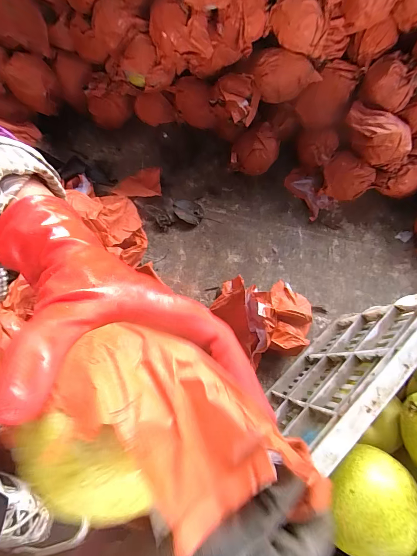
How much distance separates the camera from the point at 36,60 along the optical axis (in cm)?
52.2

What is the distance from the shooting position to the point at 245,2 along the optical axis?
1.459 feet

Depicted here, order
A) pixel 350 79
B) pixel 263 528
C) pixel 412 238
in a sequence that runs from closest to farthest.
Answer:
pixel 263 528 < pixel 350 79 < pixel 412 238

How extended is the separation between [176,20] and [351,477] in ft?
2.058

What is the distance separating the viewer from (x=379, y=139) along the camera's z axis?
50.1 centimetres

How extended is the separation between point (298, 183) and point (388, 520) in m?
0.547

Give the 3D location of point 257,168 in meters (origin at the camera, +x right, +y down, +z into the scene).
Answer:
(0.099, -0.221, 0.585)

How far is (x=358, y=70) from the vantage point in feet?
1.700

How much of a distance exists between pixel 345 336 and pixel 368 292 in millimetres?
165

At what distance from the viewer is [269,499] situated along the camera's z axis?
0.150 meters

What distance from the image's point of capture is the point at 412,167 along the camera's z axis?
0.538 meters

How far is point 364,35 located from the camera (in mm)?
493

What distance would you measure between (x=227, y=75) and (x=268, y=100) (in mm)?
87

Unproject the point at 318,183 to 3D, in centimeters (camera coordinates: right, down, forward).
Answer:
(22.9, -19.8, 60.4)

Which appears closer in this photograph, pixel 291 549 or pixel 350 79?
pixel 291 549

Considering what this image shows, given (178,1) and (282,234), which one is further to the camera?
(282,234)

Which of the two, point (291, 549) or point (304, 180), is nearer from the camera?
point (291, 549)

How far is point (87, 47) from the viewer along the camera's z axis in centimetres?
56.4

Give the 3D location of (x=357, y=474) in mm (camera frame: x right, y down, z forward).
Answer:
(125, 165, 250)

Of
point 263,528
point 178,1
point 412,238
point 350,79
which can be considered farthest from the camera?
point 412,238

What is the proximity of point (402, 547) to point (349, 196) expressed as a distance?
525mm

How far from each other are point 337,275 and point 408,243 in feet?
0.549

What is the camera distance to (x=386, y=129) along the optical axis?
49.6 centimetres
